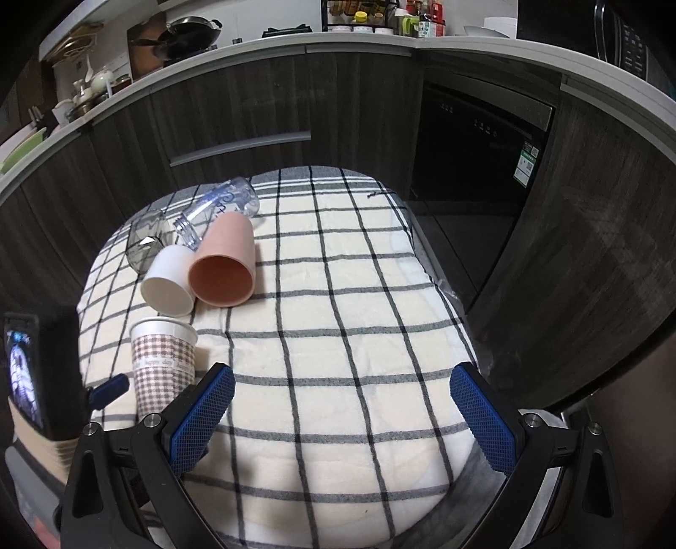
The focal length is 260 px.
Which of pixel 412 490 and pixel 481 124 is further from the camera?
pixel 481 124

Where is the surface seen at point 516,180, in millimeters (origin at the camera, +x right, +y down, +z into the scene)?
(349, -219, 397)

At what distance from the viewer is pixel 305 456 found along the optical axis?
178 millimetres

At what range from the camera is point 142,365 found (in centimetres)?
16.1

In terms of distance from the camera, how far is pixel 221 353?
23.7 centimetres

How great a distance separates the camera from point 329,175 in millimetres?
462

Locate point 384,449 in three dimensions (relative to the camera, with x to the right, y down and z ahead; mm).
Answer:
(35, 129, 180)

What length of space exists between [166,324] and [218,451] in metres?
0.120

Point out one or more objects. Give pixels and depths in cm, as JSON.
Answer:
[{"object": "cloth", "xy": [338, 296], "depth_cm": 28.2}, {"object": "dishwasher", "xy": [478, 148], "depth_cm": 49.9}]

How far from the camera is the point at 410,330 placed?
0.830 ft

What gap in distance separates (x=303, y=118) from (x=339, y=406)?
0.929 m

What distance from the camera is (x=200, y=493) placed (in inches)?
5.75

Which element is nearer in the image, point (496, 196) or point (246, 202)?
point (246, 202)

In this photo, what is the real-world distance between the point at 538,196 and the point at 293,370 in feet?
1.583

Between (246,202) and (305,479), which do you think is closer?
(305,479)

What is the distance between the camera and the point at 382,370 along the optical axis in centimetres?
22.7

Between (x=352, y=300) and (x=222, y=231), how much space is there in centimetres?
16.2

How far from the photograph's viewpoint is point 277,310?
0.893 ft
